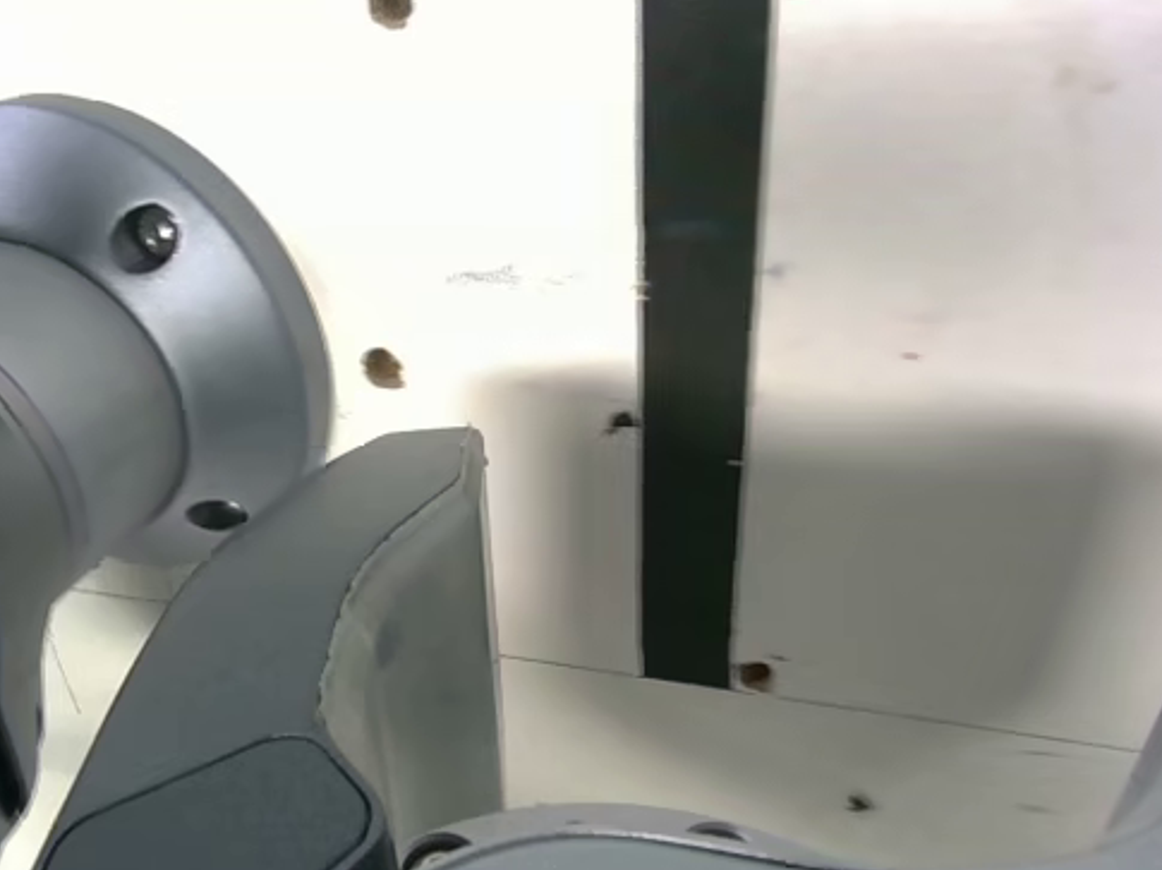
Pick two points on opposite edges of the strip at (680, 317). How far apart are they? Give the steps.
Physical size ≈ 1.9 cm
Edge pixels: (641, 317), (754, 317)
Size in pixels = 754 - 641 = 113 px
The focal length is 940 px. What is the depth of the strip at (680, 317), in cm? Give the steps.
Depth = focal length × physical size / size in pixels = 940 × 1.9 / 113 = 15.8 cm
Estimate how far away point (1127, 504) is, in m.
0.160
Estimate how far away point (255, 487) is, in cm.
19.9
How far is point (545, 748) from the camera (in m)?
0.237
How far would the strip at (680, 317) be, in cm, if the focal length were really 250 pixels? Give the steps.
Depth = focal length × physical size / size in pixels = 250 × 1.9 / 113 = 4.2 cm
